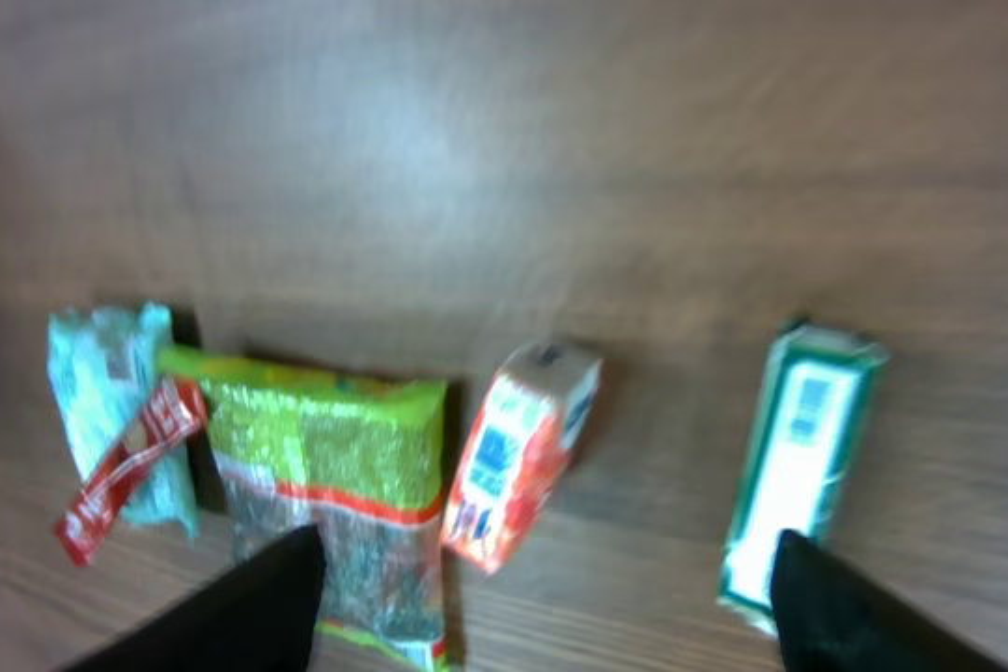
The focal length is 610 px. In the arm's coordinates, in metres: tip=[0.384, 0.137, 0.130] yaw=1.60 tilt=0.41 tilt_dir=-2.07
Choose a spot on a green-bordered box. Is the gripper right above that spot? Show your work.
Green-bordered box: at (824, 361)
Spot straight below the gripper: (680, 351)
Gap right in the image ~ 0.044 m
Gap up in the image ~ 0.010 m
Image right, in the arm's axes = (cos(yaw), sin(yaw)) = (cos(1.60), sin(1.60)) = (-0.029, 1.000)
Image up, in the arm's axes = (-sin(yaw), cos(yaw)) = (-1.000, -0.029)
Move = gap right * image right + gap up * image up = 0.044 * (-0.029, 1.000) + 0.010 * (-1.000, -0.029) = (-0.011, 0.044) m
New position = tip + move = (0.384, 0.137) + (-0.011, 0.044) = (0.373, 0.181) m
Distance to move = sqrt((-0.011)**2 + 0.044**2) = 0.045 m
Lined up (within 0.02 m)? 0.045 >= 0.02, so no
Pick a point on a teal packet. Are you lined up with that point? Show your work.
Teal packet: at (107, 344)
Spot straight below the gripper: (680, 351)
Gap right in the image ~ -0.287 m
Gap up in the image ~ -0.021 m
Image right, in the arm's axes = (cos(yaw), sin(yaw)) = (cos(1.60), sin(1.60)) = (-0.029, 1.000)
Image up, in the arm's axes = (-sin(yaw), cos(yaw)) = (-1.000, -0.029)
Move = gap right * image right + gap up * image up = -0.287 * (-0.029, 1.000) + (-0.021) * (-1.000, -0.029) = (0.029, -0.286) m
New position = tip + move = (0.384, 0.137) + (0.029, -0.286) = (0.413, -0.149) m
Distance to move = sqrt(0.029**2 + (-0.286)**2) = 0.287 m
Lined up (within 0.02 m)? 0.287 >= 0.02, so no
